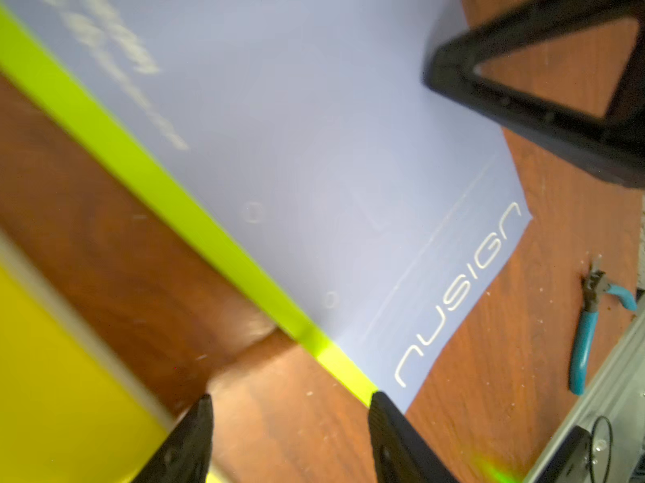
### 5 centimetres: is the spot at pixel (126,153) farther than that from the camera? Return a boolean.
True

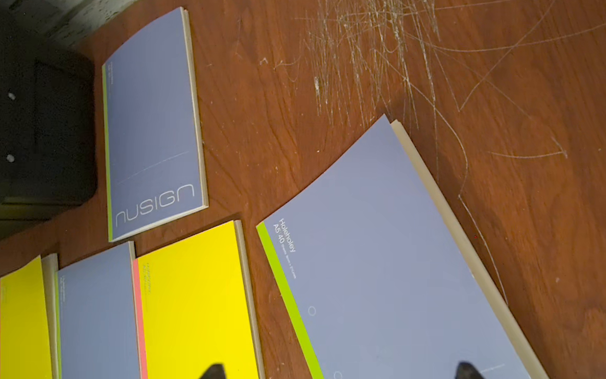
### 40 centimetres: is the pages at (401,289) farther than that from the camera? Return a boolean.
False

